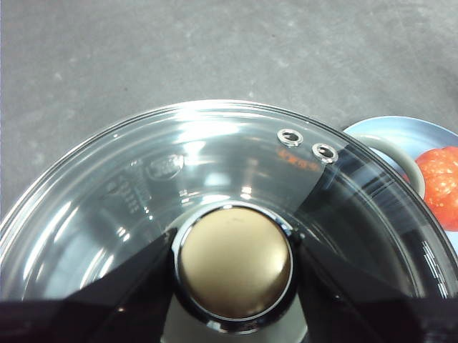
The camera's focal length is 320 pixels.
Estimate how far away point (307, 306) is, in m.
0.106
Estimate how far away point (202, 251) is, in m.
0.103
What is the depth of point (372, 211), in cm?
19.4
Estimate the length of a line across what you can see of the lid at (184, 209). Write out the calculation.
Real size ≈ 22.9 cm
Endpoints: (13, 209), (426, 209)
Size in pixels = 426 - 13 = 413 px
